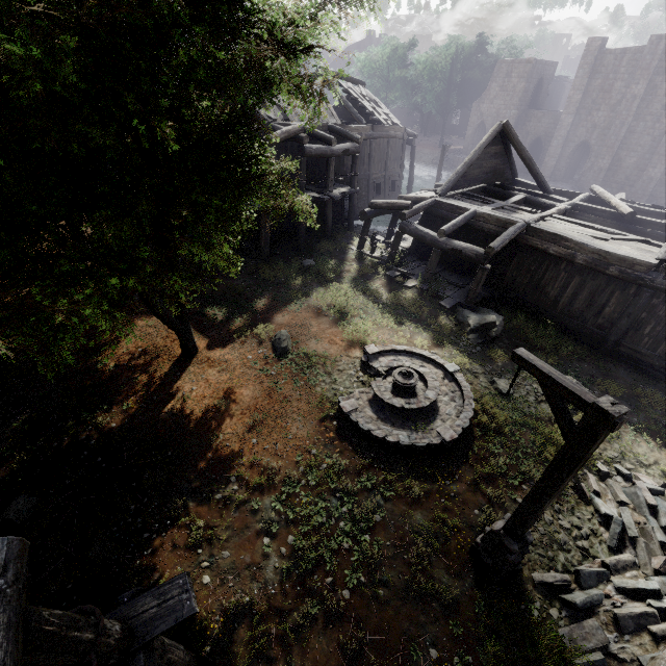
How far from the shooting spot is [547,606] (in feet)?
21.3

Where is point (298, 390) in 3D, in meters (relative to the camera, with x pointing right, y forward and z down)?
(-1.09, 10.37, 1.80)

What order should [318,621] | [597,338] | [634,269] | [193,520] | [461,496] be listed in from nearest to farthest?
[318,621] → [193,520] → [461,496] → [634,269] → [597,338]

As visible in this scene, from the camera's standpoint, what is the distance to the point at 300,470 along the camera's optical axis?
8141 millimetres

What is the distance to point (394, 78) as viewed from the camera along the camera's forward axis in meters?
47.8

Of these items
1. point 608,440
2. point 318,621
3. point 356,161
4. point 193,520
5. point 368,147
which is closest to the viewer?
point 318,621

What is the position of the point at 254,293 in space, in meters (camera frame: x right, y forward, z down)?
(-3.45, 14.60, -1.71)

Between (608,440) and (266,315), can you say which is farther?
(266,315)

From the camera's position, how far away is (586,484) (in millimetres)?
8617

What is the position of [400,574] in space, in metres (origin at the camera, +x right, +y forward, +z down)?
(1.35, 6.70, 4.87)

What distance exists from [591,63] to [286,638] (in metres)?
47.6

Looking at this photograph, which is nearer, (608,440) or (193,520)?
(193,520)

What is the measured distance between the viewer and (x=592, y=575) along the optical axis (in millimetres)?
6754

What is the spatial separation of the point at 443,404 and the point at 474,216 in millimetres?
9682

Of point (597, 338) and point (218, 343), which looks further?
point (597, 338)

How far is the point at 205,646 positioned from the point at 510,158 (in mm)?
24473

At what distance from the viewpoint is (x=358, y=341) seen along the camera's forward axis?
12586mm

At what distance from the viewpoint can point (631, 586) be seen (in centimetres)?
647

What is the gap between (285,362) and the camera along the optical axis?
37.3 feet

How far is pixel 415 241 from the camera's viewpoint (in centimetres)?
1792

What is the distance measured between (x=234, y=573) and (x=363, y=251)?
50.7ft

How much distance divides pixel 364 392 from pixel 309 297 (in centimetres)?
607

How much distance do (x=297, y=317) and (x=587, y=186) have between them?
1509 inches
